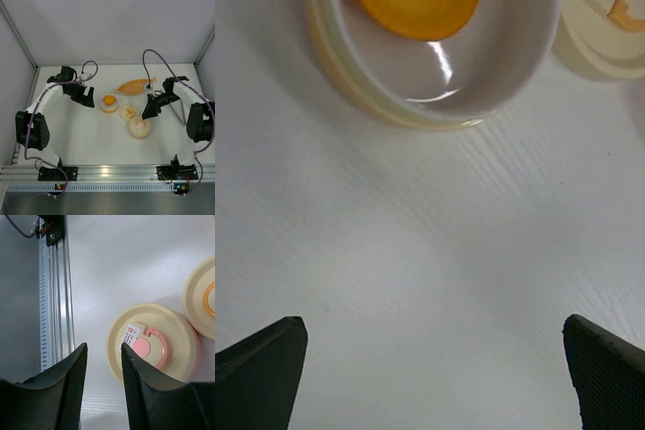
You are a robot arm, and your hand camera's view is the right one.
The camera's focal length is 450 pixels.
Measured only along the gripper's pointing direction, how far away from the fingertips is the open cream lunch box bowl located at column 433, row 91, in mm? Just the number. 162
